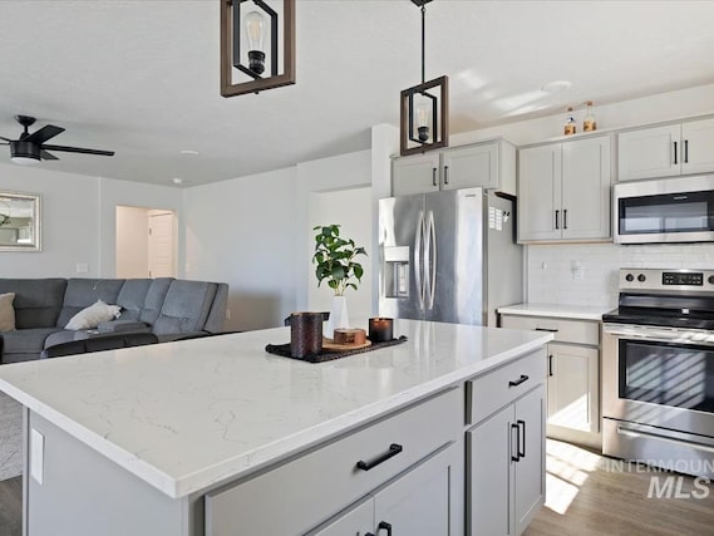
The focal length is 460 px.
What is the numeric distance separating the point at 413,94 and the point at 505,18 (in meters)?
0.73

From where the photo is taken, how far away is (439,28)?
2.39 meters

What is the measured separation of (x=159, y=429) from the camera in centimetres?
85

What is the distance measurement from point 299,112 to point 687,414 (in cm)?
335

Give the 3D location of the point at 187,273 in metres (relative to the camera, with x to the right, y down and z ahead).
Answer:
(-2.80, 0.08, 7.63)

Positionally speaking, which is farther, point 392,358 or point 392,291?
point 392,291

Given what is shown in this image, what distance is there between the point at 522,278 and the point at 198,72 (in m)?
2.87

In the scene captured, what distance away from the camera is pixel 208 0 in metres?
2.17

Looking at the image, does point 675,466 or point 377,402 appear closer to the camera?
point 377,402

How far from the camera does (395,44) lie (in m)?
2.57

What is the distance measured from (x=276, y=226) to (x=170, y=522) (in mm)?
5523

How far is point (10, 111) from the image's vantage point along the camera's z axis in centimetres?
378

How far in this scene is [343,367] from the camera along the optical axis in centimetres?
136

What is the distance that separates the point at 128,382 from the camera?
1.19m

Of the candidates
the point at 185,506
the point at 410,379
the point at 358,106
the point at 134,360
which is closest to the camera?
the point at 185,506

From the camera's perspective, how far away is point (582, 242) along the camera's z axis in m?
3.41

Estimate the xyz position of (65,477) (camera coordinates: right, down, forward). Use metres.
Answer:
(-0.66, 0.47, 1.05)

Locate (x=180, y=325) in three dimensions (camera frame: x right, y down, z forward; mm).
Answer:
(-1769, 578, 4621)

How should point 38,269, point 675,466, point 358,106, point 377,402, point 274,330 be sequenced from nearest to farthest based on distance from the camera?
point 377,402 → point 274,330 → point 675,466 → point 358,106 → point 38,269

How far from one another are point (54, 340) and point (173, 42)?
355cm

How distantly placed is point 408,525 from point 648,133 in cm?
296

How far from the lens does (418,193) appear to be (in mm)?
3623
